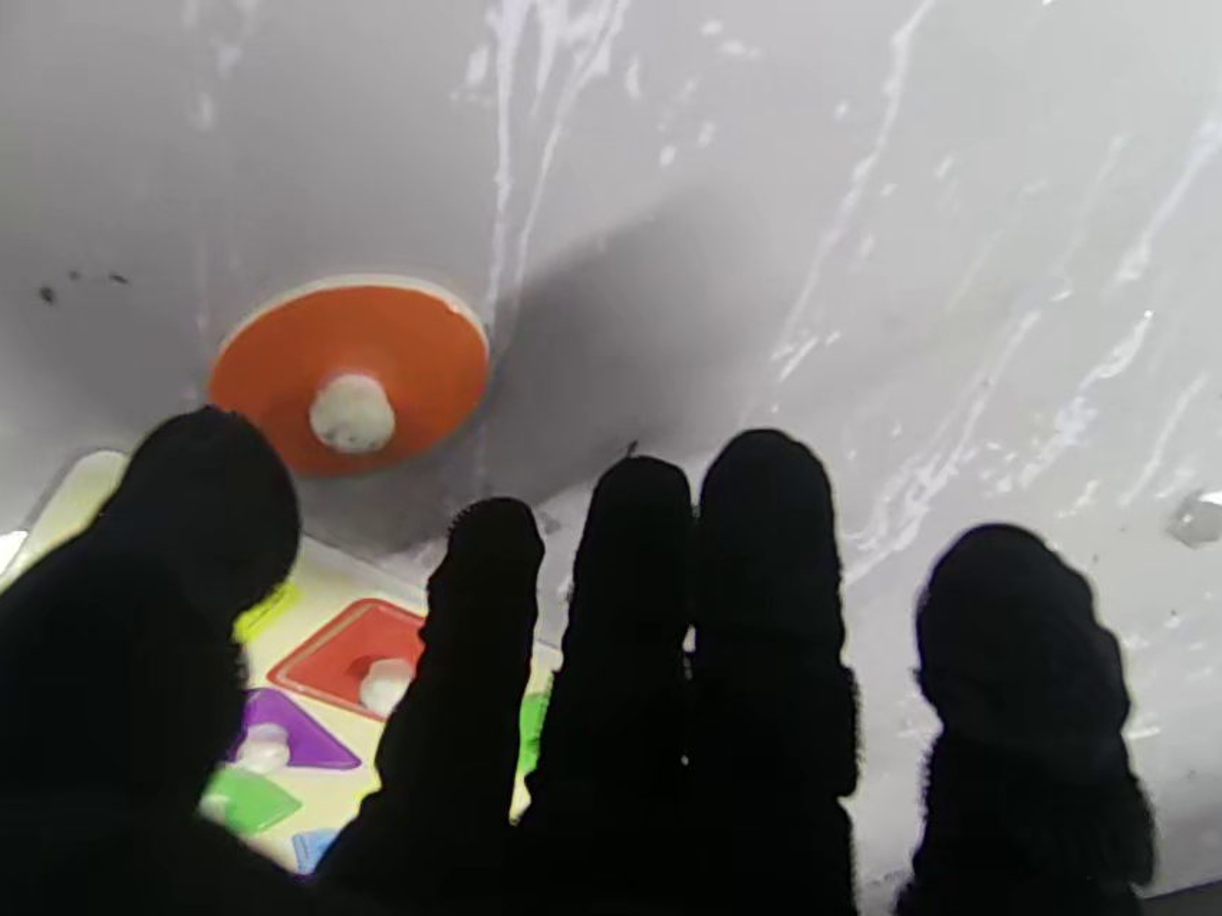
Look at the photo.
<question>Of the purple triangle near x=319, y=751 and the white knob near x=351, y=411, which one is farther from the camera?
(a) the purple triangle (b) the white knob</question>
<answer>a</answer>
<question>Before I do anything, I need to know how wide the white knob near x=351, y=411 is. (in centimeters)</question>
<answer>1.4 cm</answer>
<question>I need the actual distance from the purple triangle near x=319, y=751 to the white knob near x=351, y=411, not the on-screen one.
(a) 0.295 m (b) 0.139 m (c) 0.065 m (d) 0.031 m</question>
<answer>b</answer>
